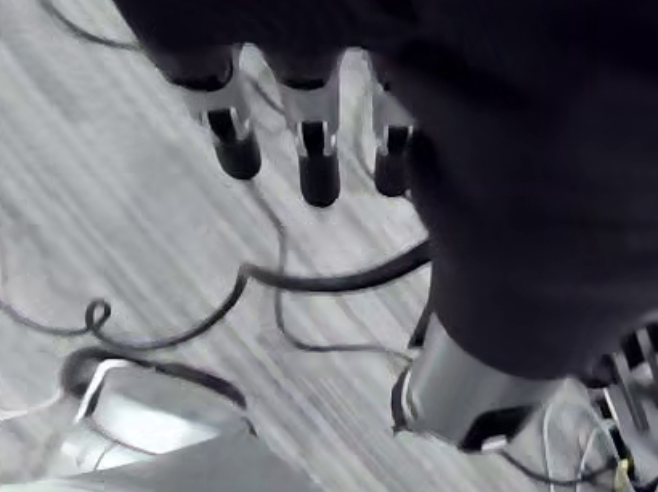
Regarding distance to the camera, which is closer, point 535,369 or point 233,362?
point 535,369

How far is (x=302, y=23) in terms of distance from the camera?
0.07 metres

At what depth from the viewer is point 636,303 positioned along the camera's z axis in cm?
5.8

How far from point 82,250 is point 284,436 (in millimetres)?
328

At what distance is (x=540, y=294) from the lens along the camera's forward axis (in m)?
0.06

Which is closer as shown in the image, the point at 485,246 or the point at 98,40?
the point at 485,246

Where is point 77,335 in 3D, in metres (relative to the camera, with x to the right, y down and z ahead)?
(-0.273, 0.101, 0.548)

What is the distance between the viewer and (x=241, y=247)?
0.65 meters

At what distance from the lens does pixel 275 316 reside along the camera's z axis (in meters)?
0.65

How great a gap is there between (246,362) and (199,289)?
11.0cm

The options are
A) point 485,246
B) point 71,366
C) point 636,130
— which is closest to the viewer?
point 636,130

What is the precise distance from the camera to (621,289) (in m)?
0.06

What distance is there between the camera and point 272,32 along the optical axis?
0.240ft

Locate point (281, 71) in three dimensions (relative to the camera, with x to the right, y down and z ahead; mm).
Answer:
(-10, -38, 110)

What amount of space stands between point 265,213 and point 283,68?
578 mm

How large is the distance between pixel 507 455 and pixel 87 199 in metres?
0.71

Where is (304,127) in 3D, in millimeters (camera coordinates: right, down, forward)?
(-8, -41, 170)

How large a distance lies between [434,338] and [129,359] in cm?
54.3

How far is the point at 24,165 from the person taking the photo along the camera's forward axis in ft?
1.86

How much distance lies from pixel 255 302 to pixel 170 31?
0.57 metres

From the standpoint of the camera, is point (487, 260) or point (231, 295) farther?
point (231, 295)

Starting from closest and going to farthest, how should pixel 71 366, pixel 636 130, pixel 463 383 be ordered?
pixel 636 130 → pixel 463 383 → pixel 71 366

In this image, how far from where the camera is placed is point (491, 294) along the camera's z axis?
7.1 cm
